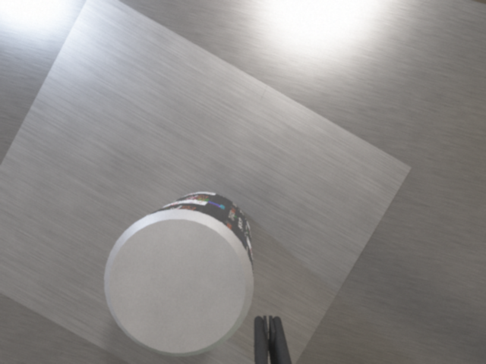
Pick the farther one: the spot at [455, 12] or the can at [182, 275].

spot at [455, 12]

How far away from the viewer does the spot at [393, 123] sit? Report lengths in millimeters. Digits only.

271

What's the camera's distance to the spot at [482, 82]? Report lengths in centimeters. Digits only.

26.9

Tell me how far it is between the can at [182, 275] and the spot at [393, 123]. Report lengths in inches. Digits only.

8.0

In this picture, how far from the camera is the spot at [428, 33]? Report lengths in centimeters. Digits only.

26.7

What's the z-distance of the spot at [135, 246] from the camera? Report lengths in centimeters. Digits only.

16.5

